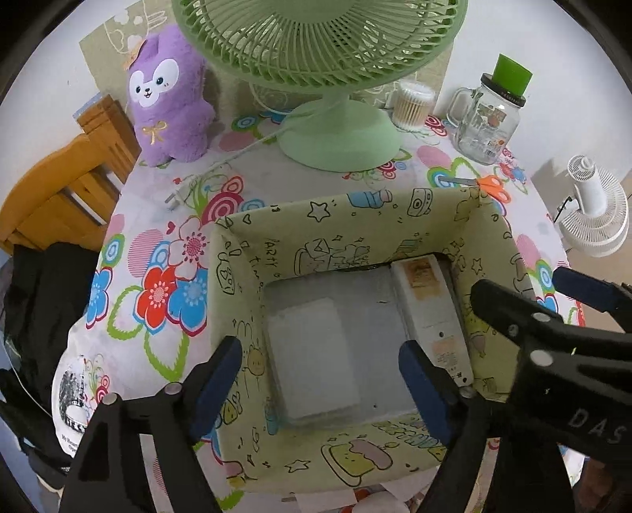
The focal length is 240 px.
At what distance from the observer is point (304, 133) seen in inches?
10.92

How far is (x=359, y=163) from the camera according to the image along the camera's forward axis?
0.895 feet

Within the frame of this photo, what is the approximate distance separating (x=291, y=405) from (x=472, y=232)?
187 mm

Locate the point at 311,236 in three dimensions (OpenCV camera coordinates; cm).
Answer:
(-0.5, -2.4, 15.2)

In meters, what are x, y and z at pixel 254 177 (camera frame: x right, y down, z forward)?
(-0.078, -0.121, 0.274)

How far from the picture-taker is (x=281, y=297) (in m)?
0.20

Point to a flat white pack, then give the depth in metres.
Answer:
[307,378], 0.154 metres

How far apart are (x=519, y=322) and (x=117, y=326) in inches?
13.16

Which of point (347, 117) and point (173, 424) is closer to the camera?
point (173, 424)

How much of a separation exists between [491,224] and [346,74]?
6.31 inches

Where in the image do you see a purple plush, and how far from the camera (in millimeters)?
[170, 99], 203 millimeters

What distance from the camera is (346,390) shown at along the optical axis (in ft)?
0.49

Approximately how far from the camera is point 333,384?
0.495 ft

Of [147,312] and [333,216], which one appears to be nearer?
[333,216]

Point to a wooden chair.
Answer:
(60, 190)

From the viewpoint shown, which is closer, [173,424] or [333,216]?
[173,424]

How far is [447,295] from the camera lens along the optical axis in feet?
0.60

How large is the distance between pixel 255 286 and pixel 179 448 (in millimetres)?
134

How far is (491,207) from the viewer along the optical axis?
139 mm

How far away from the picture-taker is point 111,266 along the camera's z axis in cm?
23.1

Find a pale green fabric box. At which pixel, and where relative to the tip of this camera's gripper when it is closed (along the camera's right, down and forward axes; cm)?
(356,205), offset (2.2, -7.6, 0.7)
